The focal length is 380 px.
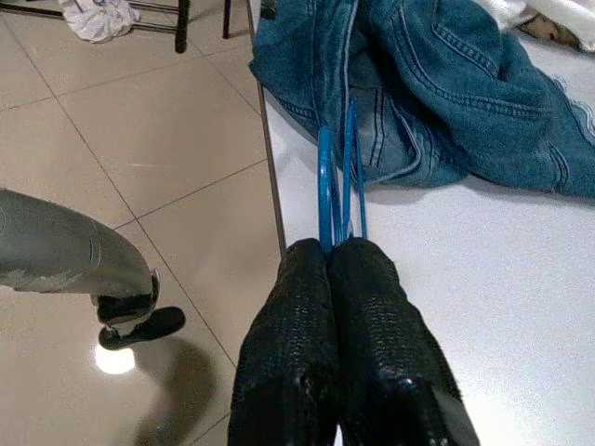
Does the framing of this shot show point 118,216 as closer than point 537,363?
No

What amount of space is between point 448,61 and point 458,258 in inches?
6.01

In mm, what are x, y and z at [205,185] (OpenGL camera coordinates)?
(-276, 102, -1115)

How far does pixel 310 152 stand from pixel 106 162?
97.5 cm

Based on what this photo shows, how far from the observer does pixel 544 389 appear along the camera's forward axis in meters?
0.235

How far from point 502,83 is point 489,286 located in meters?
0.153

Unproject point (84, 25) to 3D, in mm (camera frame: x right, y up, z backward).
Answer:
(-750, 680, -1298)

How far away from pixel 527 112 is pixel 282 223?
8.21 inches

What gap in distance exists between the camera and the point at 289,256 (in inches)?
3.33

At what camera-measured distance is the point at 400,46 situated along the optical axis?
28.0 centimetres

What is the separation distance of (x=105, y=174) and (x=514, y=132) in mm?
1063

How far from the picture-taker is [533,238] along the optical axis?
307 millimetres

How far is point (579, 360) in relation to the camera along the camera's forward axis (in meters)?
0.252

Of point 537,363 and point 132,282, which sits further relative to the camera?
point 132,282

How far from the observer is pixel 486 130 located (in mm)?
286

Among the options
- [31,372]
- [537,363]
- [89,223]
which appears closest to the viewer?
[537,363]

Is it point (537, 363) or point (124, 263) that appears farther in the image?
point (124, 263)

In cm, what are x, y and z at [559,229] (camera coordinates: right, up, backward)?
(22.5, -0.9, -32.0)

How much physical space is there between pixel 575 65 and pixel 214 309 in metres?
0.834

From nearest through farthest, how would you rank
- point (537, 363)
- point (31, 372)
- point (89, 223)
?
point (537, 363) < point (89, 223) < point (31, 372)

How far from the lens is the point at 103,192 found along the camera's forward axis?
3.386 feet

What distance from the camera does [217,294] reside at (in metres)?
0.939

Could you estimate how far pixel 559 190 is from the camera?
1.064 feet
